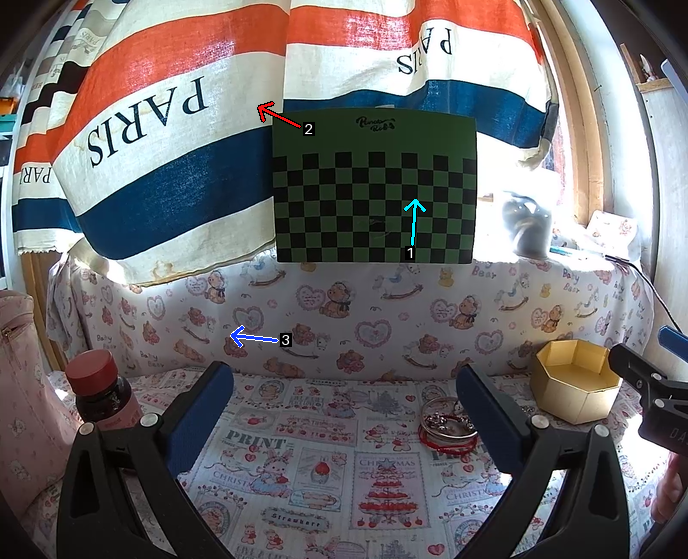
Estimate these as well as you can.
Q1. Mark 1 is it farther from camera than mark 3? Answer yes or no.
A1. No.

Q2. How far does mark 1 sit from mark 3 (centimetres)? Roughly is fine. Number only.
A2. 23

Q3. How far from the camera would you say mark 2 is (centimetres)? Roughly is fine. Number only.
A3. 18

